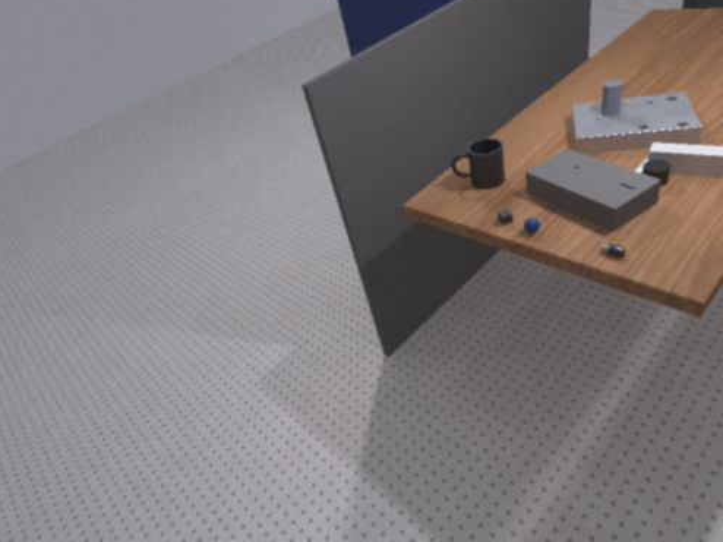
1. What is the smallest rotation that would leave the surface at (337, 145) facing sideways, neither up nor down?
Roughly 0 deg
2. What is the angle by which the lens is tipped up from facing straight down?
Roughly 52 deg
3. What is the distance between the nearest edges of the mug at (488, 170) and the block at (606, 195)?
Roughly 2.4 inches
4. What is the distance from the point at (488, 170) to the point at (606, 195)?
Roughly 9.2 inches
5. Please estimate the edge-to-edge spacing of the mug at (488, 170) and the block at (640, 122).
Roughly 6.1 inches
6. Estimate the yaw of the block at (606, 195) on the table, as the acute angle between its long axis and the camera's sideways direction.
Roughly 59 deg
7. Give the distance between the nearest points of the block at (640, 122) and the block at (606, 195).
Roughly 2.4 inches
